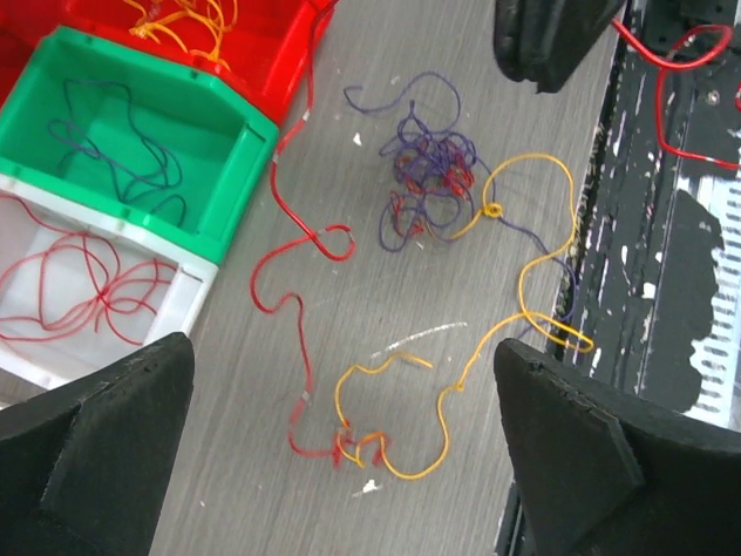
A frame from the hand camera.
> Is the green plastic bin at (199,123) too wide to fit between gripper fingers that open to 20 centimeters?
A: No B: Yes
A: No
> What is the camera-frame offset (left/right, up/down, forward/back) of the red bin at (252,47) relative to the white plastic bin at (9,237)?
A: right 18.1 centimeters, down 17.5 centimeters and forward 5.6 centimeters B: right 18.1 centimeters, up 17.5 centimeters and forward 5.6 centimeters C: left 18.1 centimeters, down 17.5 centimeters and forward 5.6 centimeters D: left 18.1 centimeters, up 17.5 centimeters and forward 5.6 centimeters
B: right 18.1 centimeters, up 17.5 centimeters and forward 5.6 centimeters
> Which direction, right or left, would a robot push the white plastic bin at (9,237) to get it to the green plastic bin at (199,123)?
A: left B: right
B: right
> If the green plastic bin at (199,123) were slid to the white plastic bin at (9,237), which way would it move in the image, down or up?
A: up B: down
B: down
